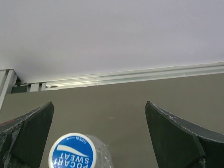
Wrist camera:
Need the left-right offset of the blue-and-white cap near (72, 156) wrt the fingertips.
Left 1.4 centimeters.
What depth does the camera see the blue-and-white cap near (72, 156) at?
9.1 centimeters.
